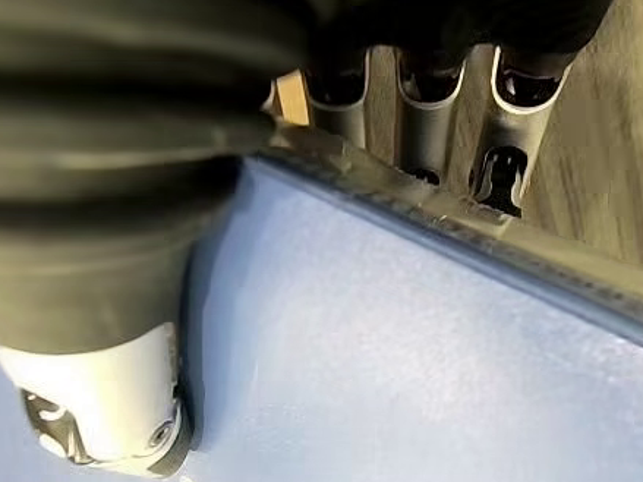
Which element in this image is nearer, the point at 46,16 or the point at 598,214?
the point at 46,16

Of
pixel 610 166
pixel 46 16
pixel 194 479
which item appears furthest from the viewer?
pixel 610 166

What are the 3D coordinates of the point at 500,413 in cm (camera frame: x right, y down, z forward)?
(2.6, 2.5, 6.4)

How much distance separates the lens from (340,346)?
74 millimetres

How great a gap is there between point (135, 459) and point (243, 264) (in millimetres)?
43

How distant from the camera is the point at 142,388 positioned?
7.7cm

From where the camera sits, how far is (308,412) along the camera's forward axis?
8.0 centimetres

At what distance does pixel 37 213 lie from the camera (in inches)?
2.18

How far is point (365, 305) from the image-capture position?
0.070 meters

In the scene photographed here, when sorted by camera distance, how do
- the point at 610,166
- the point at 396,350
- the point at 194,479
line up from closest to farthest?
the point at 396,350 < the point at 194,479 < the point at 610,166

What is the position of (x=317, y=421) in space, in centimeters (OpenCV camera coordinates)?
(-0.1, 3.2, 7.9)

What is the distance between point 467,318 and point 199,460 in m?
0.068

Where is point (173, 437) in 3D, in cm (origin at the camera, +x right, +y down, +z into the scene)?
(-2.9, 3.9, 8.9)

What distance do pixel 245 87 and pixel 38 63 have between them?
0.078 ft

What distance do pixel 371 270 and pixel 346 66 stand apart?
0.220 feet

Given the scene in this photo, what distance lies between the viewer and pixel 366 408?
2.92 inches

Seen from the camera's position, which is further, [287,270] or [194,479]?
[194,479]

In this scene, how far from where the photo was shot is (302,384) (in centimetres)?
7.9

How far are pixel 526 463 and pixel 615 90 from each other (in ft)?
2.193

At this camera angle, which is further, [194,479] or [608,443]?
[194,479]

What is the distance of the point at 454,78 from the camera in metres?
0.122

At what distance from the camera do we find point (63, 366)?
0.068 m

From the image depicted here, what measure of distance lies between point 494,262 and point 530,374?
0.016 metres
